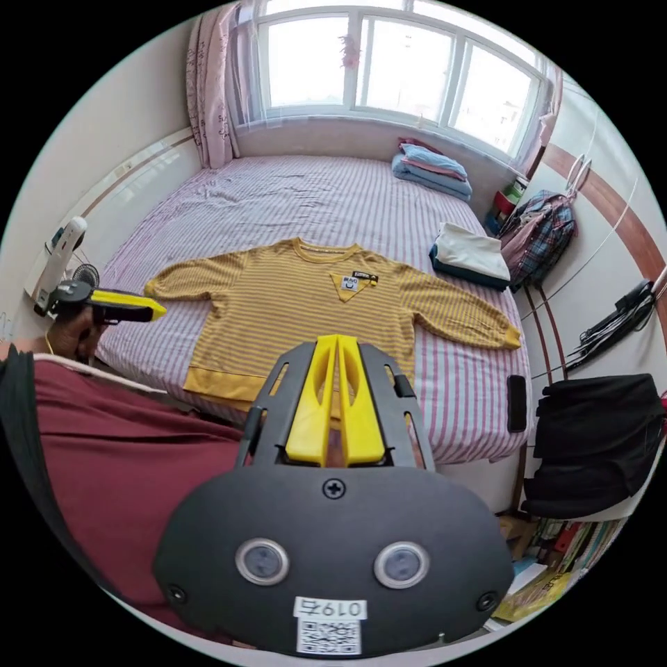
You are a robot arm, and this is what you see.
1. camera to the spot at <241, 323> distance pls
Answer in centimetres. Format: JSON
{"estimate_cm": 70.3}
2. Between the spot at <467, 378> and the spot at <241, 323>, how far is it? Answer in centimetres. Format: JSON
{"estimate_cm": 89.7}
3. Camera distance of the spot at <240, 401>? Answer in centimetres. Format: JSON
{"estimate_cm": 57.9}
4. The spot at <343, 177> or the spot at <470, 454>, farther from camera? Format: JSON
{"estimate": "spot at <343, 177>"}
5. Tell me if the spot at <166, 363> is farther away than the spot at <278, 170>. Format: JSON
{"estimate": false}
